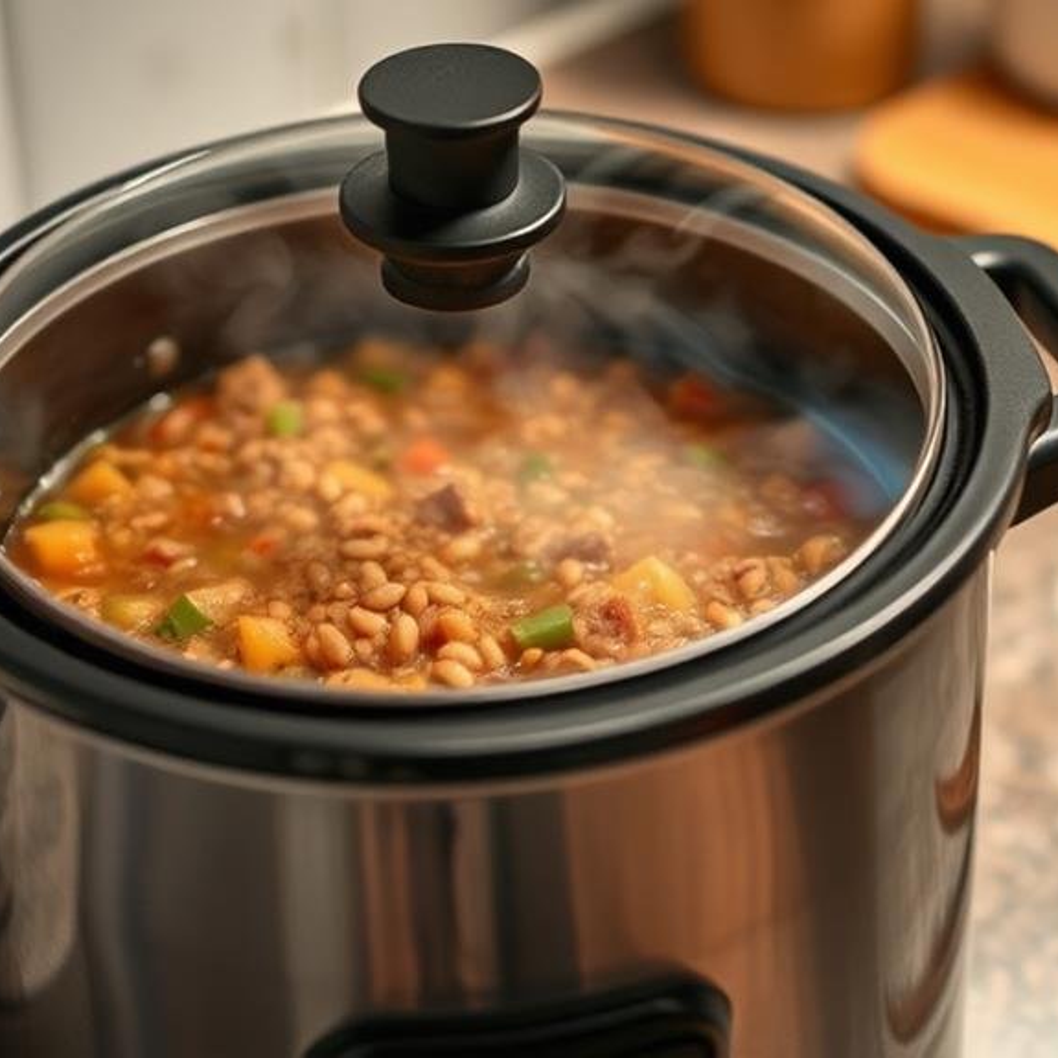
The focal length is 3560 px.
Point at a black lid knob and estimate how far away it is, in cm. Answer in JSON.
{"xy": [453, 175], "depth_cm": 74.7}
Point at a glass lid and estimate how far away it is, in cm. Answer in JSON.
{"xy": [438, 414], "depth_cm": 85.7}
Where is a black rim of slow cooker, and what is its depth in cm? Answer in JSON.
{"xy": [433, 738], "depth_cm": 67.7}
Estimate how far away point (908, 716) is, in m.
0.731
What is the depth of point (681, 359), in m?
0.859
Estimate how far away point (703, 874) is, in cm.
71.8
